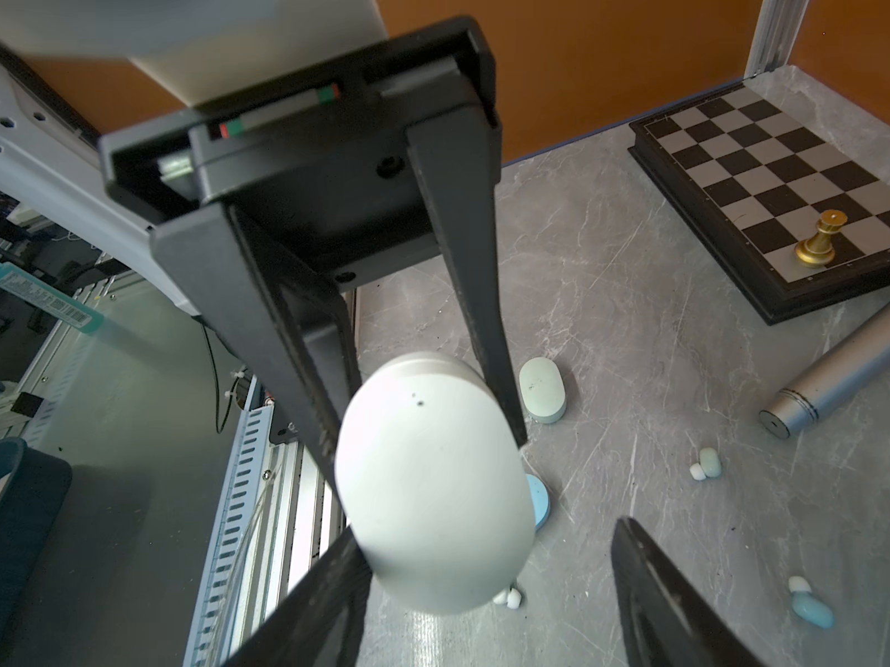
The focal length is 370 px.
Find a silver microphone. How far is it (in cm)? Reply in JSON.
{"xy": [879, 339], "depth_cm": 30.0}
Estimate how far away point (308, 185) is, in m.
0.094
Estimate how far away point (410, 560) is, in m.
0.083
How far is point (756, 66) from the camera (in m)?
0.620
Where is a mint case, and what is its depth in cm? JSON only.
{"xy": [542, 389], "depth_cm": 35.4}
